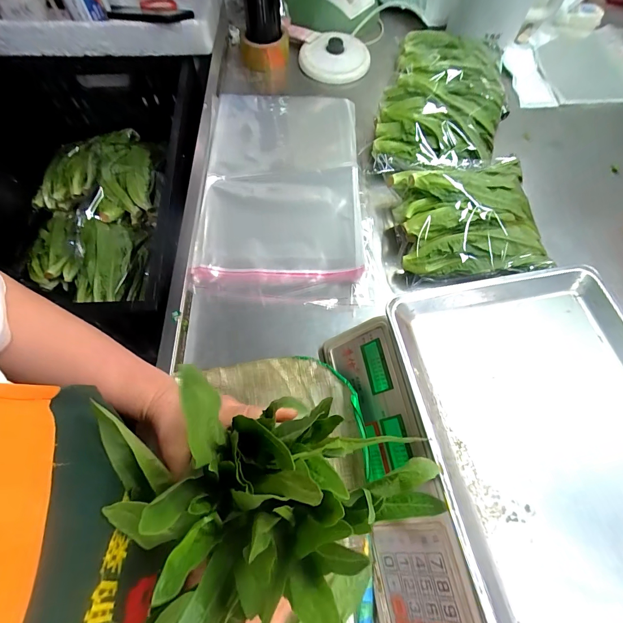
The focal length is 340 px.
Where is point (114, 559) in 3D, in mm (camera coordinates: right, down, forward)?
(-116, 146, 200)

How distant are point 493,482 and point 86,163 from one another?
925 mm

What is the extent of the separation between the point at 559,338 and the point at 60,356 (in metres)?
0.498

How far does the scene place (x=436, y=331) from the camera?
349 mm

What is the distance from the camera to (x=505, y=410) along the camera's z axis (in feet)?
1.072

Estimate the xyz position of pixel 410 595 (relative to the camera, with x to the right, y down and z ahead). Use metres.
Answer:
(0.090, 0.259, 0.309)

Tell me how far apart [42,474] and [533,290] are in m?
0.443

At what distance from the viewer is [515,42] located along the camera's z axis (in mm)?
688

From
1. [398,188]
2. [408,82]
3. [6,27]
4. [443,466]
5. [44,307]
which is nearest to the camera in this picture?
[443,466]

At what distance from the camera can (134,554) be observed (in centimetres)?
21.7

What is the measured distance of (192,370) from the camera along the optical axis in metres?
0.195

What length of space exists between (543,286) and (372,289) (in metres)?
0.203

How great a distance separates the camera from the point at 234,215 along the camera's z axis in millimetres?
542

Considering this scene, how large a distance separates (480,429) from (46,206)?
3.021 feet

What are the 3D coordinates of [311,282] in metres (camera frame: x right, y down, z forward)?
(0.000, -0.042, 0.491)

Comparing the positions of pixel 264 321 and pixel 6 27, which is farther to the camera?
pixel 6 27

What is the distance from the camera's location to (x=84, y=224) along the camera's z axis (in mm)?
624

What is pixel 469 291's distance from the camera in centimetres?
36.5

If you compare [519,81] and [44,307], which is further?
[519,81]

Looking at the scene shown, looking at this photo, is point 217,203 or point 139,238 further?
point 139,238

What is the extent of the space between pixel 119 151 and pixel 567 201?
2.894ft

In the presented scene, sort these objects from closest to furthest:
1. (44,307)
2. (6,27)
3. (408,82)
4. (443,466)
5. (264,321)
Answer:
(443,466) < (44,307) < (264,321) < (408,82) < (6,27)

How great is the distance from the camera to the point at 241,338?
453 millimetres
